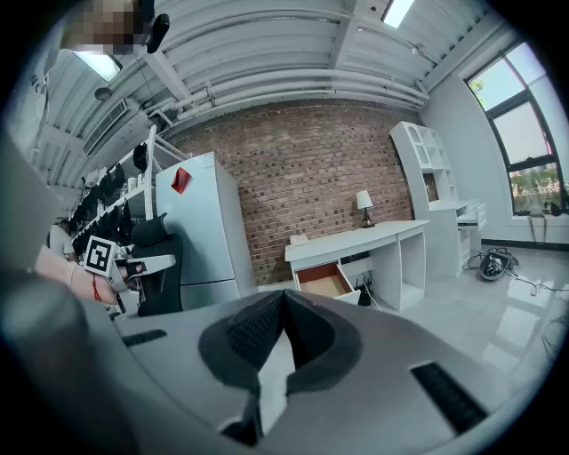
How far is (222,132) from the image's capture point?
137.1 cm

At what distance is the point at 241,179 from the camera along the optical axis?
1.375 metres

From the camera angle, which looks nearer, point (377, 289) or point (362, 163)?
point (377, 289)

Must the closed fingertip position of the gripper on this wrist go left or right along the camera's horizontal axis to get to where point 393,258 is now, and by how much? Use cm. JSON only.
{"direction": "right", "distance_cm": 90.6}

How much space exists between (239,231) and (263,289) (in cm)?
68.7

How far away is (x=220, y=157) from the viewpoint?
1371 millimetres

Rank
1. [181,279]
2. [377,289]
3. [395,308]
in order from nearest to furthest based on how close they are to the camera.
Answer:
1. [181,279]
2. [395,308]
3. [377,289]

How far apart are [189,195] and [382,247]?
1.572 meters

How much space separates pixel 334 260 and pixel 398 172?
161.8 cm

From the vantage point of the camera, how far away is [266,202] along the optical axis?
4.525 feet

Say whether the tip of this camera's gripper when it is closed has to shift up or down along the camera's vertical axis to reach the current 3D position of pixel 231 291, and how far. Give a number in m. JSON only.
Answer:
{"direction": "down", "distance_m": 0.350}

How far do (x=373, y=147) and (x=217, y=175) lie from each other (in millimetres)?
1828

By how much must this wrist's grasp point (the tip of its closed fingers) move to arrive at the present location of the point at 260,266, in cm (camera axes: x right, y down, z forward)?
(-23.9, 36.7, 127.2)

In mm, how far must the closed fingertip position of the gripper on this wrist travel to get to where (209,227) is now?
792

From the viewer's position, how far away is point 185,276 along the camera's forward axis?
756 mm

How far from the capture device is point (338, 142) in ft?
4.547

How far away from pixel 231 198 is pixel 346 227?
118.7 cm

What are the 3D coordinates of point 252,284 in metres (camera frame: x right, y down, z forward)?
(-0.281, 0.525, 1.138)

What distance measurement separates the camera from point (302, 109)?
1383 millimetres

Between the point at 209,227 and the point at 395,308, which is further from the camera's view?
the point at 395,308

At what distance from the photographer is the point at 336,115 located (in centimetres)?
138.7

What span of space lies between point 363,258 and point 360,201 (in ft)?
1.979

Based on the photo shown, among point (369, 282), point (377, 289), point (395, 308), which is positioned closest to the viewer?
point (395, 308)

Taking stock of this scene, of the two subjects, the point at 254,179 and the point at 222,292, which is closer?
the point at 222,292

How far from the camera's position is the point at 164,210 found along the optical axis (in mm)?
752

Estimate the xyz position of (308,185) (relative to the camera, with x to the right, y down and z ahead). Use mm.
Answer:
(273, -439, 1384)

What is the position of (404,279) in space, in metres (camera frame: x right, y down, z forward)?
(1.307, 0.570, 1.097)
